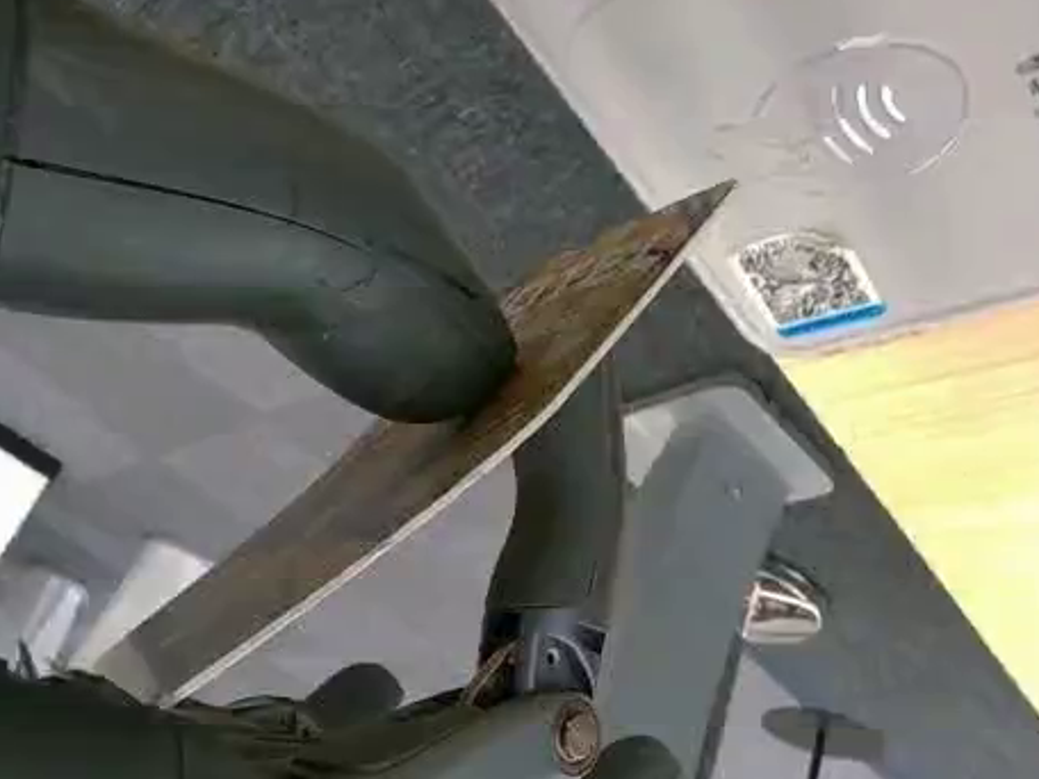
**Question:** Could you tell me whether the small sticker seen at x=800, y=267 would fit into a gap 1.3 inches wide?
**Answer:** Yes.

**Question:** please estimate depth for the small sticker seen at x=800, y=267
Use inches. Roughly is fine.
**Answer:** About 7 inches.

